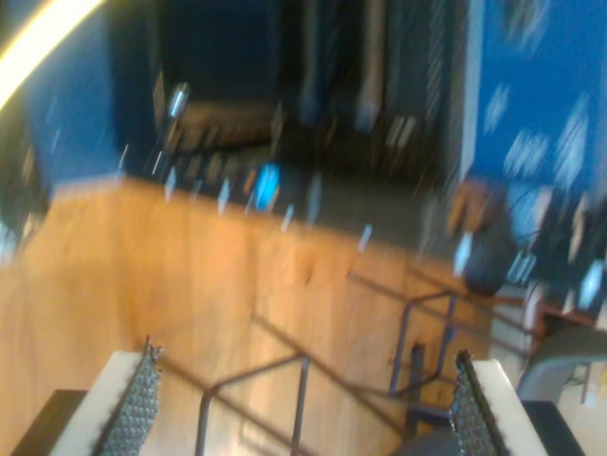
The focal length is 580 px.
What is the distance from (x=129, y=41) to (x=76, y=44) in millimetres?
28

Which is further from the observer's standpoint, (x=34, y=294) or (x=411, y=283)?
(x=411, y=283)

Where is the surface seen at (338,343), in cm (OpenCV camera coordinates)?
(7.1, 30.4, 149.3)

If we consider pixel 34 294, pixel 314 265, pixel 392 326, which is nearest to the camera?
pixel 34 294

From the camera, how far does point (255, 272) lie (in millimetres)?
1164

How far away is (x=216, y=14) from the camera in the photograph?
36.0 centimetres

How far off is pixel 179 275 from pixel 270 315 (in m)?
0.294

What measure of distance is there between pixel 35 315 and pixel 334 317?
783 millimetres

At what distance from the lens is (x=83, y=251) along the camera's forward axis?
0.835 m

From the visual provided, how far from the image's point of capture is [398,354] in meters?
1.781

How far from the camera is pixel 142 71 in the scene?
334 mm

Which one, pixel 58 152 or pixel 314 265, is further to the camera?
pixel 314 265

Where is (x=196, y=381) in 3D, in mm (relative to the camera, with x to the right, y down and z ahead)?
(-217, 296, 1106)

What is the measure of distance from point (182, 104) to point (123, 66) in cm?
3.9

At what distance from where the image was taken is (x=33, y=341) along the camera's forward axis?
0.821 metres

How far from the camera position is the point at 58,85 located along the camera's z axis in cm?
32.0

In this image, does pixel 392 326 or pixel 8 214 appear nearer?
pixel 8 214

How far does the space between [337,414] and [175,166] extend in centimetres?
135.8

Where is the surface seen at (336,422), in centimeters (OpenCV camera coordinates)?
(7.0, 53.7, 158.9)

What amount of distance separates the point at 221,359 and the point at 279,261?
0.229 meters

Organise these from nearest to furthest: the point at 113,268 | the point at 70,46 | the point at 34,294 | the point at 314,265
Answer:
1. the point at 70,46
2. the point at 34,294
3. the point at 113,268
4. the point at 314,265

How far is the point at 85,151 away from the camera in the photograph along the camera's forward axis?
344 millimetres

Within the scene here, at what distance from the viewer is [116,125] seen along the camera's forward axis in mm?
355
